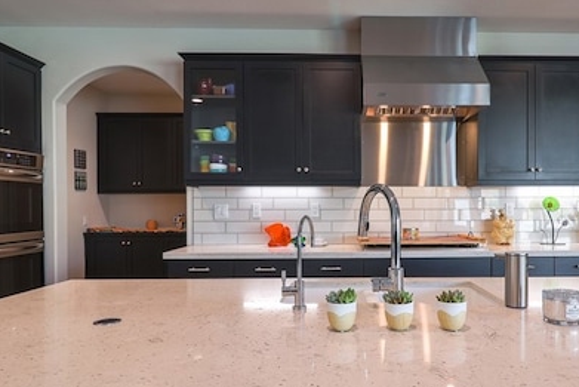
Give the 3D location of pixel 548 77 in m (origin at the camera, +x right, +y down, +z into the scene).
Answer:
(2.04, -0.91, 3.34)

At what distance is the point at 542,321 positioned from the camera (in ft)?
3.70

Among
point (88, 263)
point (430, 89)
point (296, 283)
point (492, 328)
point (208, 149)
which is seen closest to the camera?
point (492, 328)

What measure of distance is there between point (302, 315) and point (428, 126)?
9.24 feet

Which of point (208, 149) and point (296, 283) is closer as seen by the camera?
point (296, 283)

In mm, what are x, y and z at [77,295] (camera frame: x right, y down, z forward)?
(-748, 372, 1732)

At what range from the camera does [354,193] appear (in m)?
3.74

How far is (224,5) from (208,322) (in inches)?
106

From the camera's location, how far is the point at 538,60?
11.0 ft

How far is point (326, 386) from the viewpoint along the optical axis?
2.51 feet

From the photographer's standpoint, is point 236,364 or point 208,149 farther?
point 208,149

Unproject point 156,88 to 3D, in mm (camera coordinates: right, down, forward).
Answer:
(-1580, -1269, 5864)

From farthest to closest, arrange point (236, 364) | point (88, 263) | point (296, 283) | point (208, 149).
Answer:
1. point (88, 263)
2. point (208, 149)
3. point (296, 283)
4. point (236, 364)

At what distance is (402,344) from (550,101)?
3152 millimetres

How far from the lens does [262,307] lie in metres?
1.42

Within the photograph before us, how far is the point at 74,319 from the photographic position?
136cm

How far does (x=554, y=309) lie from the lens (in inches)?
43.4

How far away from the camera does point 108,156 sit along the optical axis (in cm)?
601

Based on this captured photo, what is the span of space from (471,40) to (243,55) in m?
1.74

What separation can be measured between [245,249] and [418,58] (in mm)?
1937

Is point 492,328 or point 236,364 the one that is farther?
point 492,328

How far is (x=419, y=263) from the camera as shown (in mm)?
3064

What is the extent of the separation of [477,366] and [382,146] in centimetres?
302
